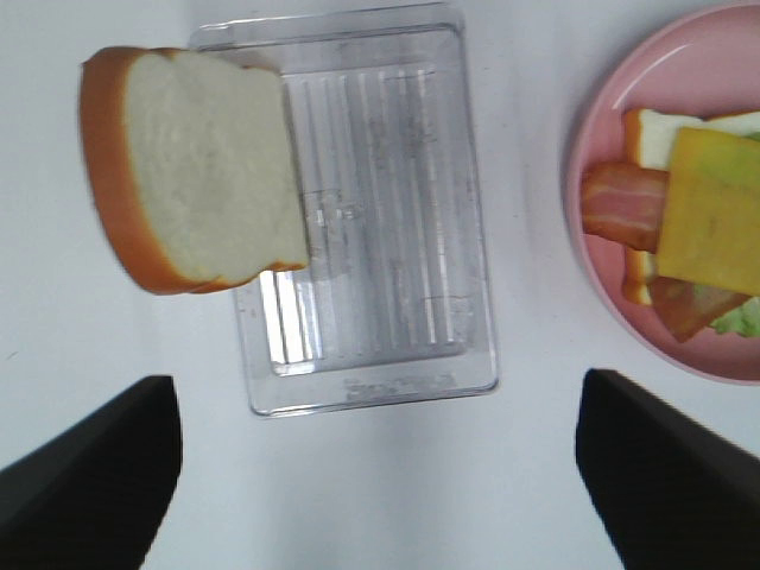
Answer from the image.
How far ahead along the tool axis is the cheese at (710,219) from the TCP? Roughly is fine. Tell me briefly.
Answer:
Still 20 cm.
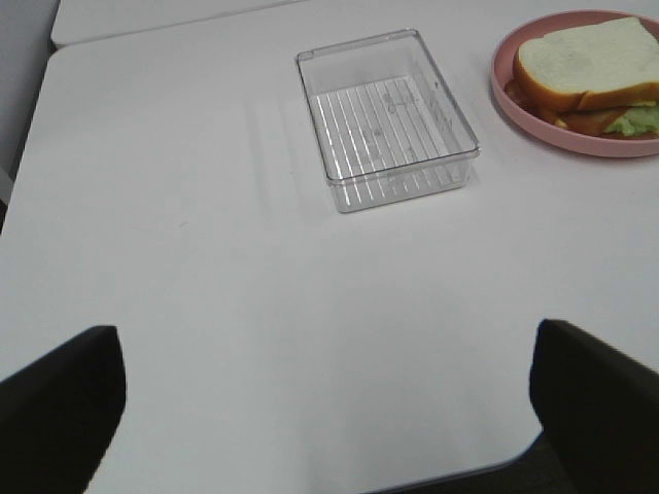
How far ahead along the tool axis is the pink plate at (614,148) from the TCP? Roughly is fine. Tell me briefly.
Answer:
Still 34 cm.
